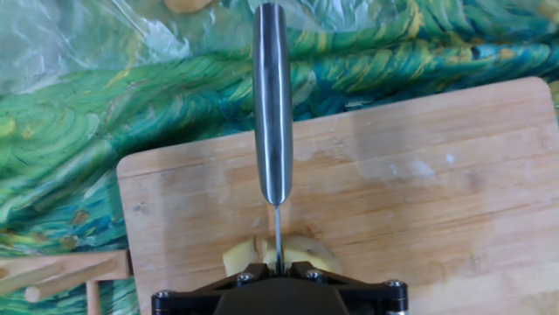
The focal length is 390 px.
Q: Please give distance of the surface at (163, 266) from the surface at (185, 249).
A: 0.8 inches.
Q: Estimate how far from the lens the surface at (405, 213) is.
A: 10.6 inches.
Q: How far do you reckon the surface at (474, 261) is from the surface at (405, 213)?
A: 2.4 inches.
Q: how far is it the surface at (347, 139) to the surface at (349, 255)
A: 3.5 inches.
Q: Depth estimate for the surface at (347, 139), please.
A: 10.9 inches.
